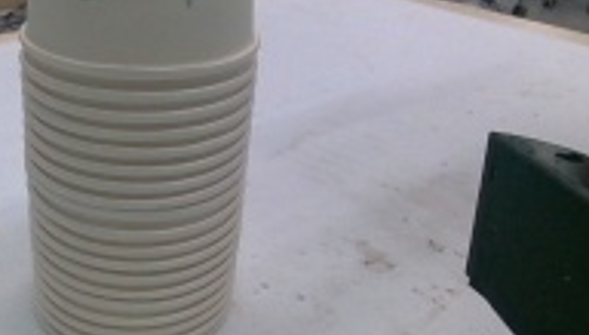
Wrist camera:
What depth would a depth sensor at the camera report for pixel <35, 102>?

Approximately 181 millimeters.

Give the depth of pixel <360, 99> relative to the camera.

Roughly 441 millimeters.

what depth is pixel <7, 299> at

Estimated at 229 millimeters.

